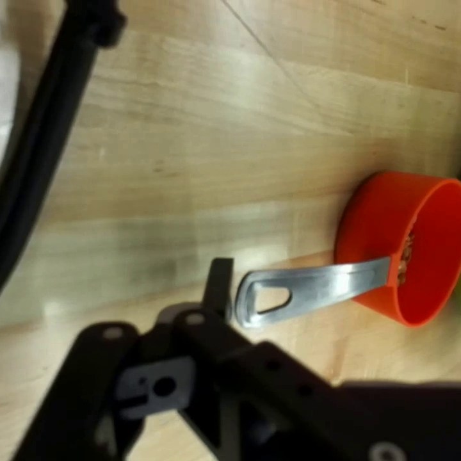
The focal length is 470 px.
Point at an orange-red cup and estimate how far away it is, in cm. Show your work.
Location: (403, 202)
Edge pixels: (387, 316), (414, 174)
Span in pixels = sqrt((414 - 387)**2 + (316 - 174)**2) = 145 px
Physical span ~ 6.6 cm
Distance from the camera = focal length * physical span / span in pixels = 470 * 6.6 / 145 = 21.4 cm
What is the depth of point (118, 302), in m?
0.147
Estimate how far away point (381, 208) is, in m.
0.207
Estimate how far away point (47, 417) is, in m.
0.083
